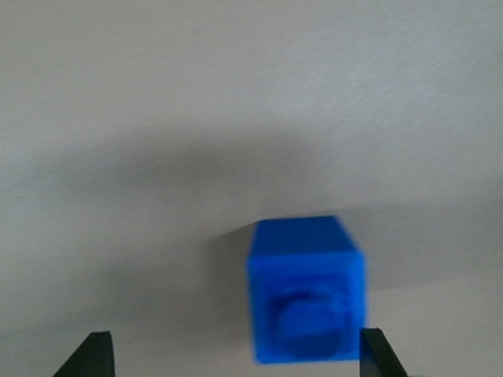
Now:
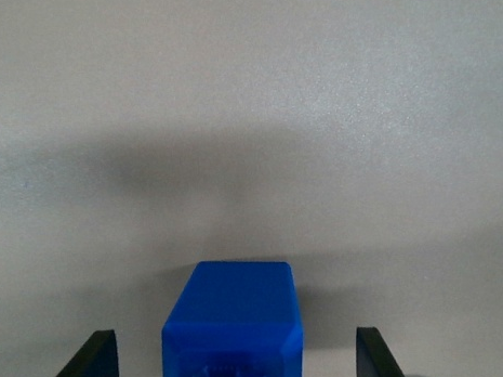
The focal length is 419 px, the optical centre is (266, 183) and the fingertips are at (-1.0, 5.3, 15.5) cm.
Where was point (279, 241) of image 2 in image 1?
[325, 200]
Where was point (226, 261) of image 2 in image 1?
[281, 218]
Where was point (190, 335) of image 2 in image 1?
[272, 267]
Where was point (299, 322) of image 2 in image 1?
[359, 251]
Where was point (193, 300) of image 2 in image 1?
[264, 244]
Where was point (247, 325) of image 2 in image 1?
[318, 255]
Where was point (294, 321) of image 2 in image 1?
[355, 250]
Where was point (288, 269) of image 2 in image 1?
[339, 219]
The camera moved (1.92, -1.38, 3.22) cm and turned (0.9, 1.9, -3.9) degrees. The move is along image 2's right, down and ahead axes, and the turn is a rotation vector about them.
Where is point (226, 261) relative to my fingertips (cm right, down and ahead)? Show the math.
In image 1: (281, 218)
Lens distortion: small
Without the rotation = (281, 218) rotated by (-0.9, -1.9, 3.9) degrees = (264, 225)
Parallax in x = 264 - 226 = 38 px
Pixels from centre = 264 - 266 = -2 px
Depth = (focal length * move right - pixels from centre * move ahead) / parallax = (419 * 1.92 - (-2) * 3.22) / 38 = (804.48 - (-6.44)) / 38 = 810.92 / 38 = 21.3 cm
Right of the camera = (x - centre x) * depth / focal length = (226 - 266) * 21.3 / 419 = -2.0 cm
Down from the camera = (y - centre y) * depth / focal length = (261 - 183) * 21.3 / 419 = 4.0 cm
Offset = (right, down, depth) - fingertips = (-2.0, 4.0, 21.3) - (-1.0, 5.3, 15.5) = (-1.0, -1.3, 5.8) cm
Between the fingers? no
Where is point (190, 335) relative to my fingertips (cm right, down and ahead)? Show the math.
In image 1: (272, 267)
Lens distortion: small
Without the rotation = (272, 267) rotated by (-0.9, -1.9, 3.9) degrees = (252, 274)
Parallax in x = 252 - 190 = 62 px
Pixels from centre = 252 - 266 = -14 px
Depth = (focal length * move right - pixels from centre * move ahead) / parallax = (419 * 1.92 - (-14) * 3.22) / 62 = (804.48 - (-45.08)) / 62 = 849.56 / 62 = 13.7 cm
Right of the camera = (x - centre x) * depth / focal length = (190 - 266) * 13.7 / 419 = -2.5 cm
Down from the camera = (y - centre y) * depth / focal length = (335 - 183) * 13.7 / 419 = 5.0 cm
Offset = (right, down, depth) - fingertips = (-2.5, 5.0, 13.7) - (-1.0, 5.3, 15.5) = (-1.5, -0.3, -1.8) cm
Between the fingers? yes
